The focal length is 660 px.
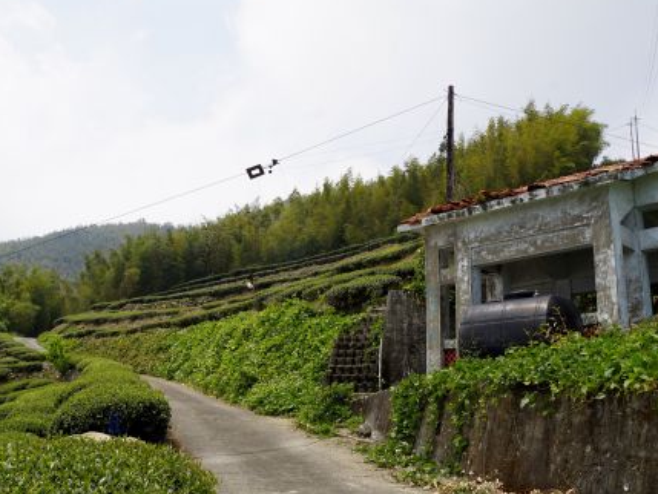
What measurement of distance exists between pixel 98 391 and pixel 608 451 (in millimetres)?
10088

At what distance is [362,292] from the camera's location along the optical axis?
2310cm

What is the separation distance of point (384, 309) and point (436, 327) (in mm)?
7620

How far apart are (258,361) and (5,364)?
728 inches

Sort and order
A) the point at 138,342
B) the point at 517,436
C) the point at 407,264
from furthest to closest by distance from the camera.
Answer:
the point at 138,342 > the point at 407,264 > the point at 517,436

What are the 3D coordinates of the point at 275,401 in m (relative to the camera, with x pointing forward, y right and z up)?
(18.24, -1.49, -4.28)

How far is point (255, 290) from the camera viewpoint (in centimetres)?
4310

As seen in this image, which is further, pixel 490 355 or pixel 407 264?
pixel 407 264

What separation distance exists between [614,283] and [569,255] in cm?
372

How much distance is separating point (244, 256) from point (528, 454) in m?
50.7

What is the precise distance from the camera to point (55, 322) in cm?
5926

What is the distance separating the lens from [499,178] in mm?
33151

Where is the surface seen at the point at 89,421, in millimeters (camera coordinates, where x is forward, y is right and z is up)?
(12013, -4417, -3213)

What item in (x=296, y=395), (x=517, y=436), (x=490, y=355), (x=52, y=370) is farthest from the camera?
(x=52, y=370)

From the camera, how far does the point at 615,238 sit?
997cm

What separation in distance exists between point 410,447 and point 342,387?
5.47 m

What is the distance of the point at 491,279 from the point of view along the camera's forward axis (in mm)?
13977

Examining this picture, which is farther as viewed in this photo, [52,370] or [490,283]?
[52,370]

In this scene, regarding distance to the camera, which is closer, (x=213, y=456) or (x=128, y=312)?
(x=213, y=456)

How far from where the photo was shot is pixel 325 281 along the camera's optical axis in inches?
1200

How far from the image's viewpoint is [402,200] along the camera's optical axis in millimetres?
42846

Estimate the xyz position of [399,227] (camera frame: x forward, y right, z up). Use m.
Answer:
(12.62, 1.33, 0.36)

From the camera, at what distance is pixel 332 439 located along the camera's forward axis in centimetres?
1337
